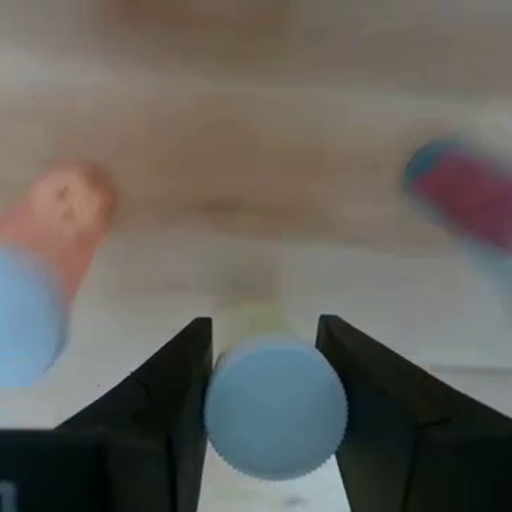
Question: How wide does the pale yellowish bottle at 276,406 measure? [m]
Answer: 0.025

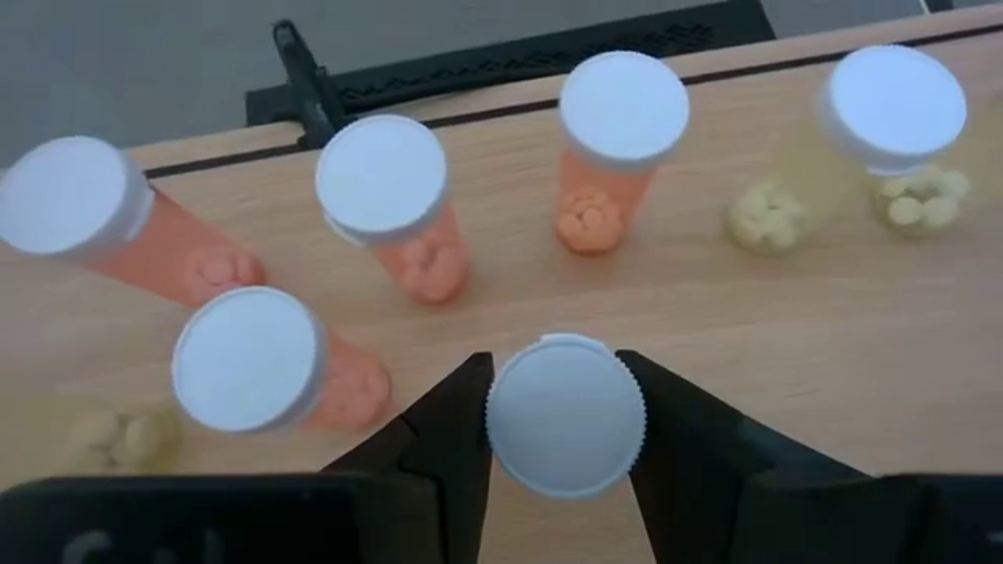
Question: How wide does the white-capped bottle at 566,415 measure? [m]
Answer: 0.027

